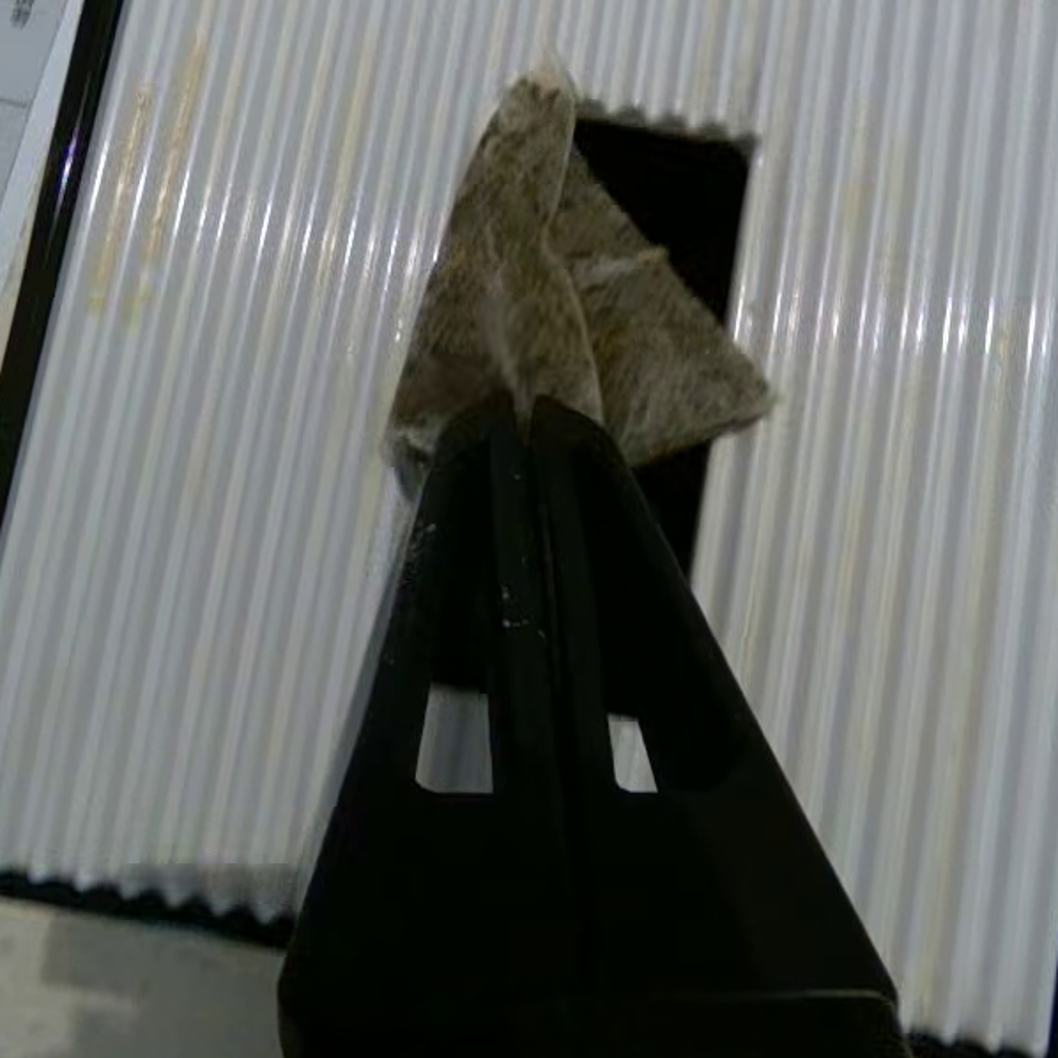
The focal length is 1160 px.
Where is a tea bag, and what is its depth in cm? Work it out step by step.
Location: (556, 294)
Endpoints: (387, 422), (650, 242)
Apparent span = sqrt((650 - 387)**2 + (422 - 242)**2) = 319 px
Actual span ~ 3.8 cm
Depth = focal length * actual span / apparent span = 1160 * 3.8 / 319 = 13.8 cm
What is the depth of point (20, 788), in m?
0.129
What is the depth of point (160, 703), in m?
0.132
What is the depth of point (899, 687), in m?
0.135
